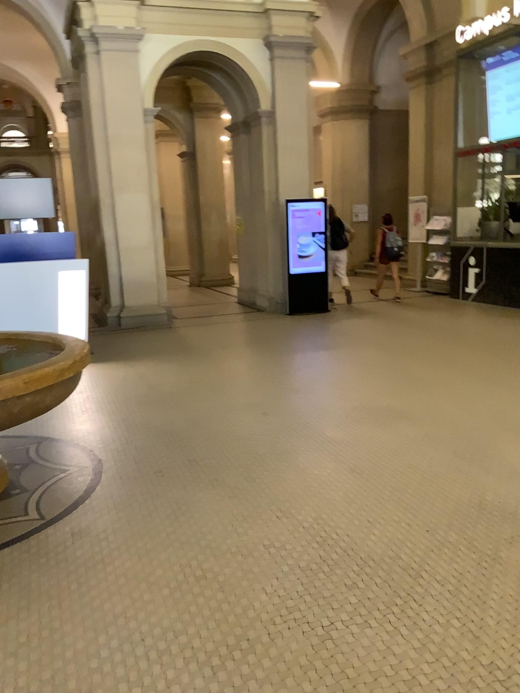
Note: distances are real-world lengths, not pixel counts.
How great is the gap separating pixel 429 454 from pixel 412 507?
2.42 ft

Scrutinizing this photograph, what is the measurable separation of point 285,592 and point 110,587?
0.73 m

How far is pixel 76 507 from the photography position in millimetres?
3308

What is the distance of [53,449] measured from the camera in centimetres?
411

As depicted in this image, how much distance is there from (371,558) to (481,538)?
54cm

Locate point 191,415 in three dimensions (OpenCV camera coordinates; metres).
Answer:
(-0.53, 0.53, 4.74)

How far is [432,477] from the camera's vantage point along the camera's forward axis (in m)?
3.47

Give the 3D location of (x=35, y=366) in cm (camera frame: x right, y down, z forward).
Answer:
(-112, 10, 308)

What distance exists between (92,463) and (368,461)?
67.8 inches

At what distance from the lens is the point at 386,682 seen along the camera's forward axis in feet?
6.43

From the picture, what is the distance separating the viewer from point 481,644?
2107 millimetres

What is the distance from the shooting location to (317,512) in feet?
10.2

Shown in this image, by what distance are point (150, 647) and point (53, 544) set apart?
977 mm

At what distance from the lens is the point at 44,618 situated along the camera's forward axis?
236 cm

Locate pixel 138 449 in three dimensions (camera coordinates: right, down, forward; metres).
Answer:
(-0.81, 0.69, 4.09)

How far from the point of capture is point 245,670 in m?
2.04

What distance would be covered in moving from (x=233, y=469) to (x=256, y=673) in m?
1.73

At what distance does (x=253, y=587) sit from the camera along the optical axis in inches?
98.3
